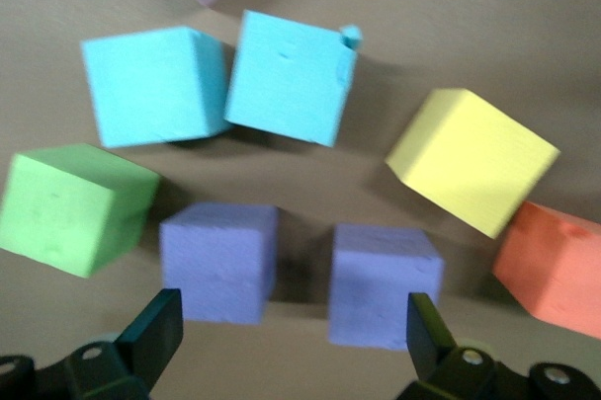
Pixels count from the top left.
Taking the light blue block seen at (293, 69) as reference, does the orange block seen at (565, 266) lie to the right or left of it in the picture?
right

Relative to the green block seen at (77, 201), tell me if the orange block seen at (565, 266) is right or left in the image.
right

In the photo, compared with the orange block seen at (565, 266), is the green block seen at (77, 201) down or up?
up

Is the purple block seen at (218, 247) farther from the gripper's fingertips than 4.3 centimetres, taking the shortest straight path?
Yes

